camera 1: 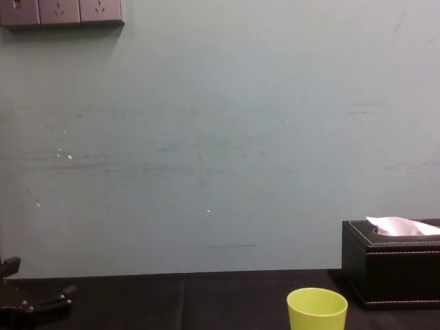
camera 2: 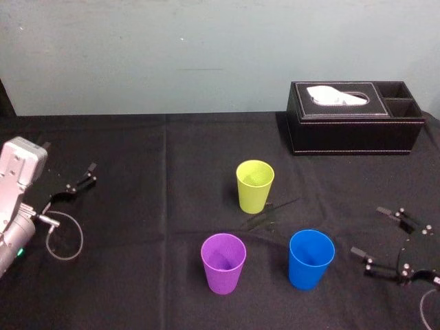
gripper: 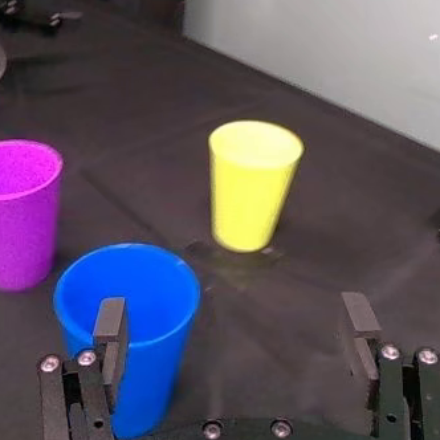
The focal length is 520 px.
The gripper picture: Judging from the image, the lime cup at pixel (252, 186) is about 97 mm long.
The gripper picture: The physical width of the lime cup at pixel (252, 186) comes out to 56 mm.
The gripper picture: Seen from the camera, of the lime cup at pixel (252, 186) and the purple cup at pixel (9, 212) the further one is the lime cup.
